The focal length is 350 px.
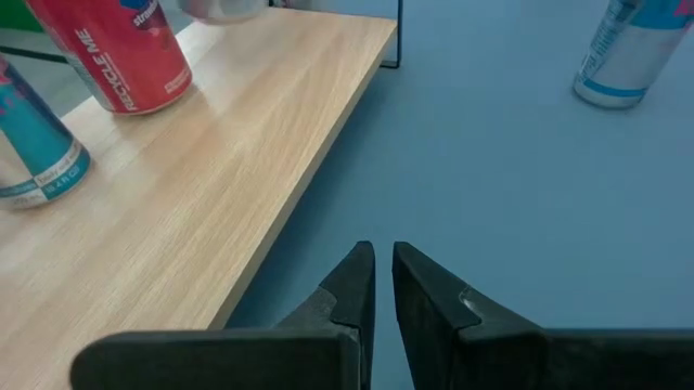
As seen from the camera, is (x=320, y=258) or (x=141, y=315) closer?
(x=141, y=315)

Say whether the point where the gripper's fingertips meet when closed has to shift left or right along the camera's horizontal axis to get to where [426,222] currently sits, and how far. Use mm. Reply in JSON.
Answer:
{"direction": "right", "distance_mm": 39}

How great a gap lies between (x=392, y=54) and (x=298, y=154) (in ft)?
0.639

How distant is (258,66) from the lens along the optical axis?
28.4cm

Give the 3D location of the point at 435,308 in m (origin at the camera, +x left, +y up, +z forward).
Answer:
(-0.016, -0.021, 0.066)

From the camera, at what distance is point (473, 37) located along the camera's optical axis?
0.382m

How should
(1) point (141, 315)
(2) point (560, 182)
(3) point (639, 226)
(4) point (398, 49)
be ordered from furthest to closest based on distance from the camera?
(4) point (398, 49)
(2) point (560, 182)
(3) point (639, 226)
(1) point (141, 315)

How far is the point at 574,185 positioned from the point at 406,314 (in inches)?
8.41

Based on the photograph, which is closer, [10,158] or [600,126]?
[10,158]

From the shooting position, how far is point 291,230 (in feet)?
0.748

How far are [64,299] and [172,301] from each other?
4.7 centimetres

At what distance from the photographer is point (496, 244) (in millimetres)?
211

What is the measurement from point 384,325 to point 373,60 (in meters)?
0.204

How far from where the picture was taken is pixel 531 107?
302 mm

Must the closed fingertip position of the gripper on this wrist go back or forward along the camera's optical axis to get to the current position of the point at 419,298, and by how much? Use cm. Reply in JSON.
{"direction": "back", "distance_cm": 3.4}

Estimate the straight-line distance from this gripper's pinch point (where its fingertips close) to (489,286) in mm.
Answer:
111

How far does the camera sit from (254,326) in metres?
0.186

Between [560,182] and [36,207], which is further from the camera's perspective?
[560,182]

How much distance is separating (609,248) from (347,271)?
19.8cm

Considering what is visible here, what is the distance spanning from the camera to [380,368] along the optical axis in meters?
0.166

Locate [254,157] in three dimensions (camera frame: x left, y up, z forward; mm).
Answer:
(57, 24, 207)

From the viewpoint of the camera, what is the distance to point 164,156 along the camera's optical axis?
0.210 m

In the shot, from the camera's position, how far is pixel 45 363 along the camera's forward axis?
0.129 metres

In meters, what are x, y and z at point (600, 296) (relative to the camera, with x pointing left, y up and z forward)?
(-0.134, -0.052, 0.186)

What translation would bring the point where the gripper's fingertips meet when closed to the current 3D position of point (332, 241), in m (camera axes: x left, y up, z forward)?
(0.021, -0.007, 0.109)

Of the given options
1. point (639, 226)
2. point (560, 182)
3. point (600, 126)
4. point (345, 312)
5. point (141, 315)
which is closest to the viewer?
point (345, 312)

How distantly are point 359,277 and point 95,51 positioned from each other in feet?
0.758
